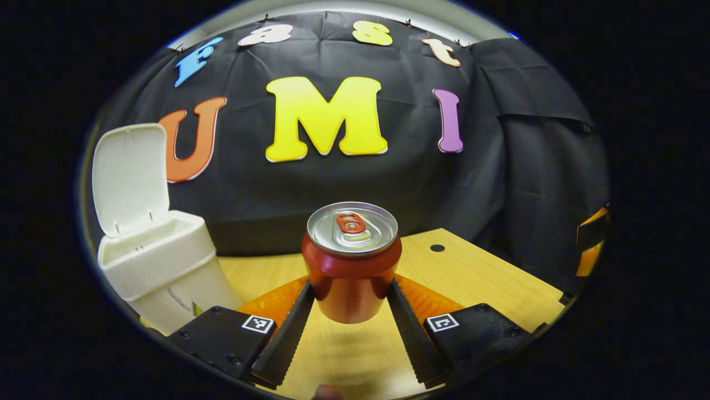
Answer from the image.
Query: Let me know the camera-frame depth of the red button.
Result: I can't find the red button in this picture.
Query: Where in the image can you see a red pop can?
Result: (351, 261)
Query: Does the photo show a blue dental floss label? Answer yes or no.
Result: no
